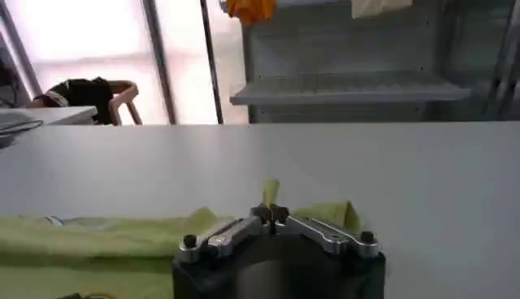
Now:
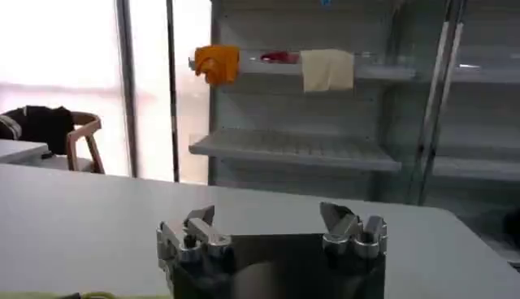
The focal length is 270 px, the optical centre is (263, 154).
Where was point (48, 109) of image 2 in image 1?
[87, 81]
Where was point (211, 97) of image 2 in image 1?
[245, 44]
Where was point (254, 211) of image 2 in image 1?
[325, 141]
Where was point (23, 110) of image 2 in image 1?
[66, 84]
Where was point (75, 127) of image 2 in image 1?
[114, 95]
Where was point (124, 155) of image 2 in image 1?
[164, 119]
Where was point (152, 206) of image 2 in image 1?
[213, 146]
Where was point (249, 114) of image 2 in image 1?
[286, 58]
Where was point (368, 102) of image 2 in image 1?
[423, 27]
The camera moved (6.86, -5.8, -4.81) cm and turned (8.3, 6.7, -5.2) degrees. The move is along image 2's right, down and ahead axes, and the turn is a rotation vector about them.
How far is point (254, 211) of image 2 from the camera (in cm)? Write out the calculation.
Match in image 1: (325, 141)
Lens distortion: small
With the camera's turn undone = (325, 141) rotated by (-8.3, -6.7, 5.2) degrees = (292, 184)
Shift in x = 292 - 254 = 38 px
Pixels from centre = 292 - 263 = 29 px
Depth = (focal length * move right - pixels from centre * move ahead) / shift = (270 * 6.86 - 29 * (-4.81)) / 38 = (1852.2 - (-139.49)) / 38 = 1991.69 / 38 = 52.4 cm
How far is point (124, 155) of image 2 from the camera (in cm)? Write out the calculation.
Match in image 1: (164, 119)
Lens distortion: small
With the camera's turn undone = (164, 119) rotated by (-8.3, -6.7, 5.2) degrees = (130, 147)
Shift in y = 147 - 155 = -8 px, too small to triangulate
Depth ~ 200.4 cm
